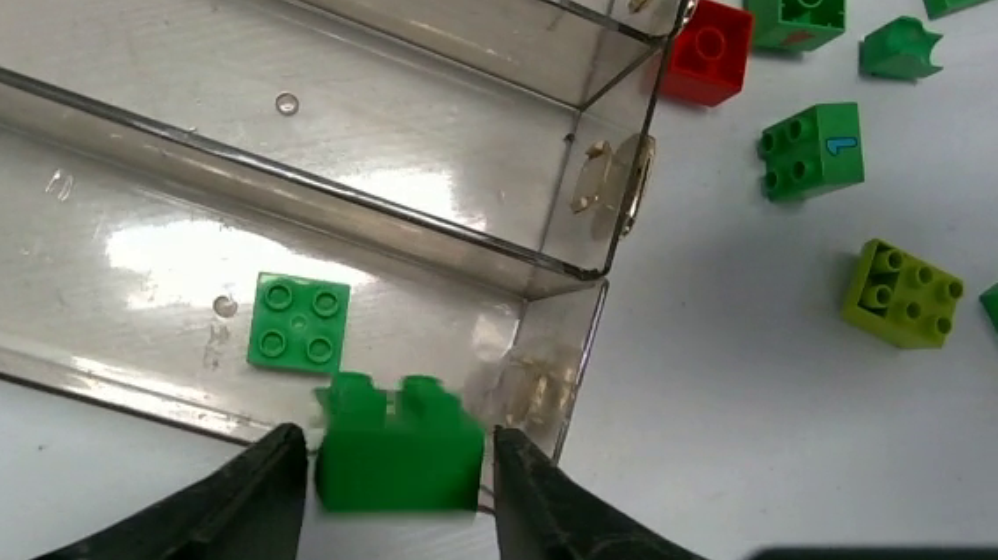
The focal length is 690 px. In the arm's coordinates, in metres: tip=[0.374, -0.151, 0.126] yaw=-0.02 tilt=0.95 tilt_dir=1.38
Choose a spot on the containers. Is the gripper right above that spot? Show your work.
Containers: pixel (401, 218)
Going straight down, the gripper lands at: (397, 441)
Offset right in the image ≈ 0.011 m
Offset up in the image ≈ 0.062 m
Image right, in the arm's axes = (cos(yaw), sin(yaw)) = (cos(-0.02), sin(-0.02)) = (1.000, -0.020)
Image up, in the arm's axes = (-sin(yaw), cos(yaw)) = (0.020, 1.000)
Move = offset right * image right + offset up * image up = 0.011 * (1.000, -0.020) + 0.062 * (0.020, 1.000) = (0.012, 0.062) m
Target = tip + move = (0.374, -0.151) + (0.012, 0.062) = (0.386, -0.089) m
Length of the move = sqrt(0.012^2 + 0.062^2) = 0.063 m
Lined up (within 0.02 m)? 0.063 >= 0.02, so no
